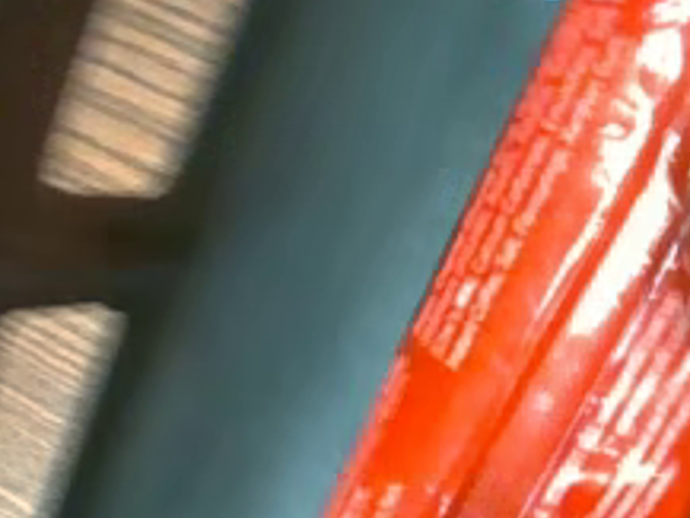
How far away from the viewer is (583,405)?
7.6 cm

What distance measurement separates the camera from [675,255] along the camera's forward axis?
7.3 cm

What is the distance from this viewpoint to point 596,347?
75 millimetres

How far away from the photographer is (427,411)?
3.11 inches

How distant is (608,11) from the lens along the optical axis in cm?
7.2

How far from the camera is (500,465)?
77 mm
